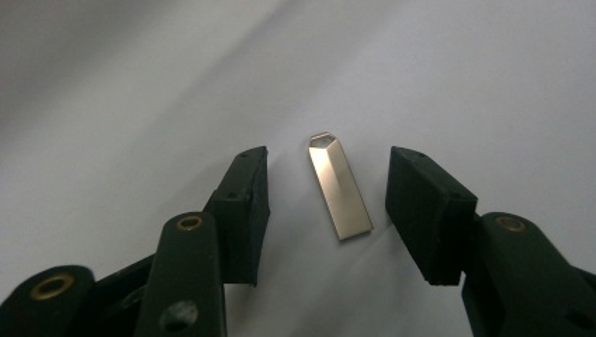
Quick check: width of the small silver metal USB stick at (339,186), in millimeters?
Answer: 12mm.
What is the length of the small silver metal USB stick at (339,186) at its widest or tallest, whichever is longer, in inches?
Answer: 1.5in.
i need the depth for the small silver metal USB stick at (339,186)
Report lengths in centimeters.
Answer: 10.9cm.
